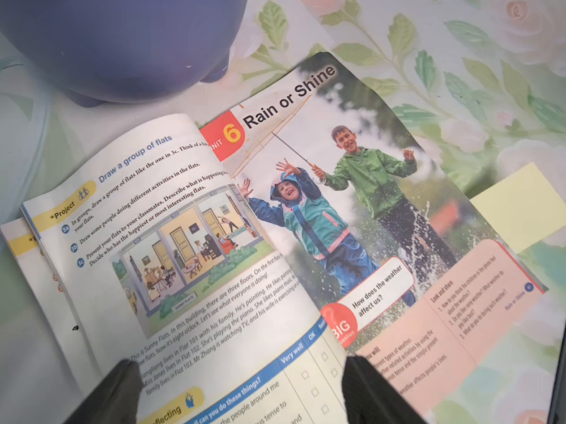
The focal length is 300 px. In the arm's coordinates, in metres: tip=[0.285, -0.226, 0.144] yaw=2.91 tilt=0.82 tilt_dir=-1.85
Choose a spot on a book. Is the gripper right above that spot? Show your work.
Book: pixel (255, 246)
Spot straight below the gripper: (236, 326)
Error right in the image: about 0.015 m
Error up in the image: about 0.050 m
Image right, in the arm's axes = (cos(yaw), sin(yaw)) = (cos(2.91), sin(2.91)) = (-0.973, 0.230)
Image up, in the arm's axes = (-sin(yaw), cos(yaw)) = (-0.230, -0.973)
Move = error right * image right + error up * image up = 0.015 * (-0.973, 0.230) + 0.050 * (-0.230, -0.973) = (-0.026, -0.045) m
Goal = tip + move = (0.285, -0.226) + (-0.026, -0.045) = (0.259, -0.271) m
Length of the move = sqrt((-0.026)^2 + (-0.045)^2) = 0.052 m
Lined up (within 0.02 m)? 0.052 >= 0.02, so no
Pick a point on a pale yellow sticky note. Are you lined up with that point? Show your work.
Pale yellow sticky note: pixel (521, 205)
Spot straight below the gripper: (236, 326)
Error right in the image: about 0.246 m
Error up in the image: about 0.085 m
Image right, in the arm's axes = (cos(yaw), sin(yaw)) = (cos(2.91), sin(2.91)) = (-0.973, 0.230)
Image up, in the arm's axes = (-sin(yaw), cos(yaw)) = (-0.230, -0.973)
Move = error right * image right + error up * image up = 0.246 * (-0.973, 0.230) + 0.085 * (-0.230, -0.973) = (-0.259, -0.026) m
Goal = tip + move = (0.285, -0.226) + (-0.259, -0.026) = (0.026, -0.252) m
Length of the move = sqrt((-0.259)^2 + (-0.026)^2) = 0.260 m
Lined up (within 0.02 m)? 0.260 >= 0.02, so no
